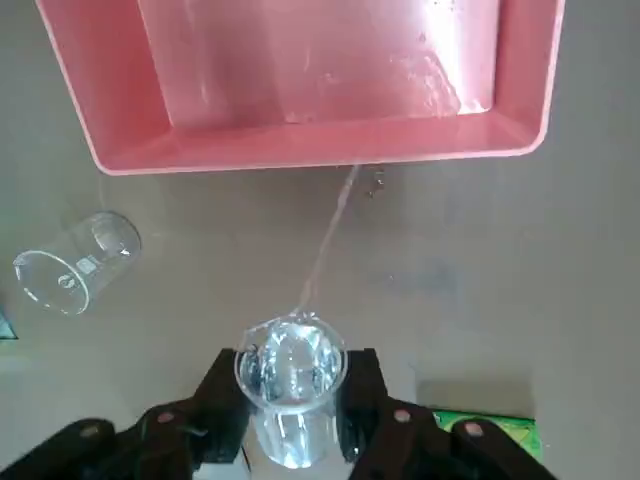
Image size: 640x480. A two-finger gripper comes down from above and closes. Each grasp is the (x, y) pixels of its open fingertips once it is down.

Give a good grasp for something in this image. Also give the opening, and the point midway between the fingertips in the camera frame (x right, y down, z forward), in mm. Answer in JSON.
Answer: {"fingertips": [[56, 226], [116, 290]], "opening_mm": 90, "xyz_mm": [-257, 17, 418]}

